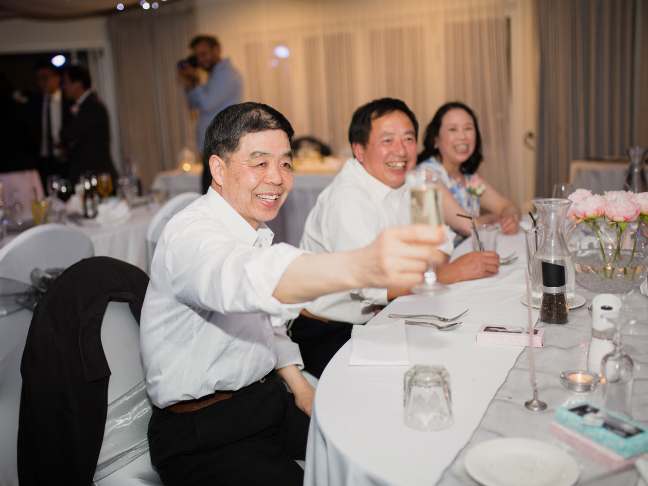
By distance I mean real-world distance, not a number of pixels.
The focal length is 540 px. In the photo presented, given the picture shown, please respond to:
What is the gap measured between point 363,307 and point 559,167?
4.70 meters

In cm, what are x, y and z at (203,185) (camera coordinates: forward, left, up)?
(434, 96, 46)

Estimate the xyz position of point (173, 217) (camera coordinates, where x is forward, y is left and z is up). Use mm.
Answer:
(1310, 365, 61)

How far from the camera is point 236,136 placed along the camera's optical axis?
139 centimetres

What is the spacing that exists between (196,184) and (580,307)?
4.76 meters

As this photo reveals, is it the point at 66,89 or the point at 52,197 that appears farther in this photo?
the point at 66,89

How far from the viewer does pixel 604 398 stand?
1022mm

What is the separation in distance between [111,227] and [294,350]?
82.0 inches

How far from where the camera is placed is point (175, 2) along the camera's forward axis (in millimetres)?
7516

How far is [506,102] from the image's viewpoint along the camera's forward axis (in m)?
6.14

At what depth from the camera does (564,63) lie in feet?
18.7

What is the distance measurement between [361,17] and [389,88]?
3.06 feet

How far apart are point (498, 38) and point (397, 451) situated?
603 cm

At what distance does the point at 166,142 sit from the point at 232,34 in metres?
1.94

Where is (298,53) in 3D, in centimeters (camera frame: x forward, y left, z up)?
(709, 33, 248)

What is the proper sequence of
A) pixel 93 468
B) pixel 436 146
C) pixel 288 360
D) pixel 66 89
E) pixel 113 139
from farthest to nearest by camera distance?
pixel 113 139 → pixel 66 89 → pixel 436 146 → pixel 288 360 → pixel 93 468

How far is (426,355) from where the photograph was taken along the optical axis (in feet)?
4.22

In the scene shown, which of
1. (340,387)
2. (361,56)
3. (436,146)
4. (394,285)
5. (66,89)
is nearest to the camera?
(394,285)

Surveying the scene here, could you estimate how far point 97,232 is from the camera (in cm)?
321

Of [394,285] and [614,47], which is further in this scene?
[614,47]

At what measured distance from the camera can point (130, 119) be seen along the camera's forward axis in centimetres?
831

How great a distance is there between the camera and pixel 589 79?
560cm

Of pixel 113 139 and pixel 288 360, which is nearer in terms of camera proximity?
pixel 288 360
